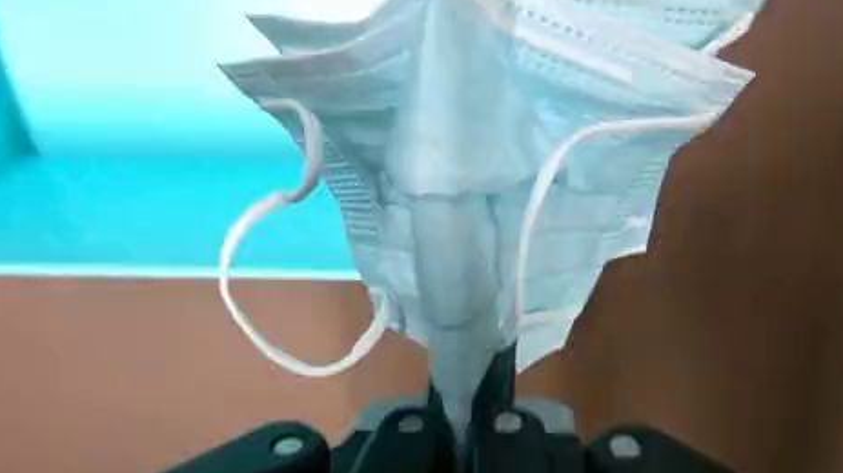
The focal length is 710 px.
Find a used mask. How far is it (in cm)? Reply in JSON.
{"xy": [497, 122], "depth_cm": 15.2}
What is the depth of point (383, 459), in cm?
9.9
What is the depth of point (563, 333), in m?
0.18
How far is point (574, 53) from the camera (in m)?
0.16
